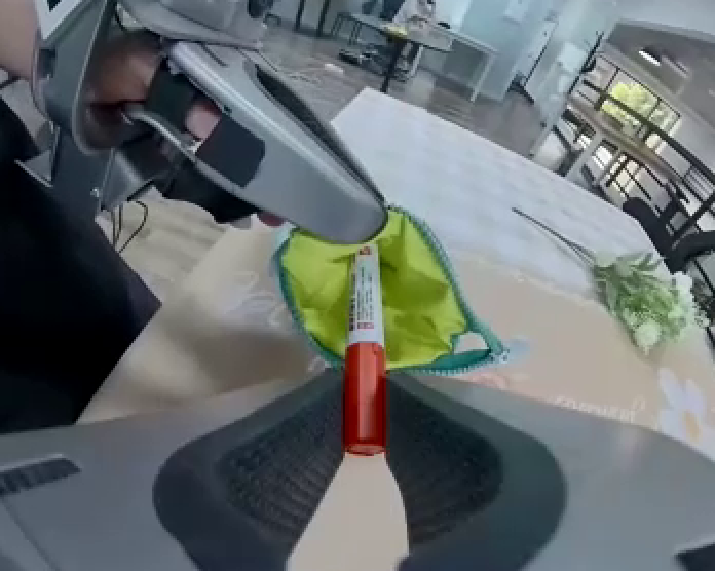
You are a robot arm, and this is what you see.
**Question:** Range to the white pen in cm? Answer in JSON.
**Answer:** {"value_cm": 10.7}

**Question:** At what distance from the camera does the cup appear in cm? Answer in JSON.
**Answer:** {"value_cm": null}

